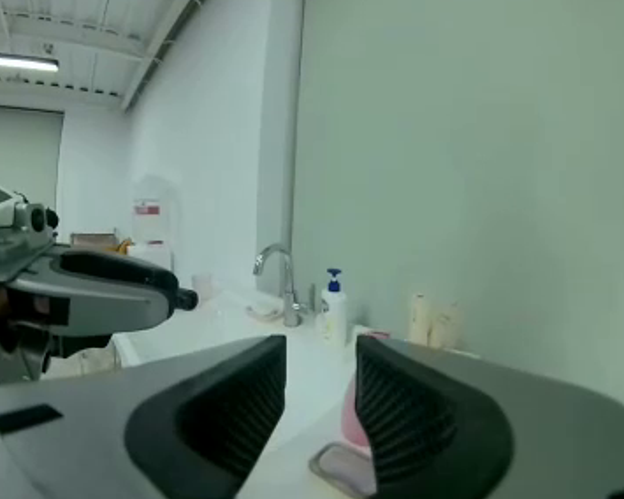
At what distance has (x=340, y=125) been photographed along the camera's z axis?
0.892 metres

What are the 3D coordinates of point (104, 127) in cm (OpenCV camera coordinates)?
(-332.5, -180.7, 329.0)

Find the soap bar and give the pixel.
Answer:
[343, 466]

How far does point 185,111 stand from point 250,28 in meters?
0.842

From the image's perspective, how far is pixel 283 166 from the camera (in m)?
1.048

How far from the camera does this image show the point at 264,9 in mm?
897

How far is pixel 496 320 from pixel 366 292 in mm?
408

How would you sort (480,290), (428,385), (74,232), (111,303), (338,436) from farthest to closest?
(74,232) > (480,290) > (338,436) > (111,303) > (428,385)

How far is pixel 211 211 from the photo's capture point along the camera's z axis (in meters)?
1.291

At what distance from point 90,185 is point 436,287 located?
4712mm

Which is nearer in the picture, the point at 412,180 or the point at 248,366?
the point at 248,366

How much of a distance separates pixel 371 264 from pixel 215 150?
37.47 inches

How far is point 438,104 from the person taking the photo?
2.118 feet

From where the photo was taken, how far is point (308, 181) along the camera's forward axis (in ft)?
3.379

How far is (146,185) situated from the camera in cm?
163.7

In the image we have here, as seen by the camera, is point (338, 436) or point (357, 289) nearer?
point (338, 436)

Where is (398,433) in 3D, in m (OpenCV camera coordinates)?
(0.030, 0.068, 0.087)

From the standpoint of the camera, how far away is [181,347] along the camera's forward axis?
0.719 m
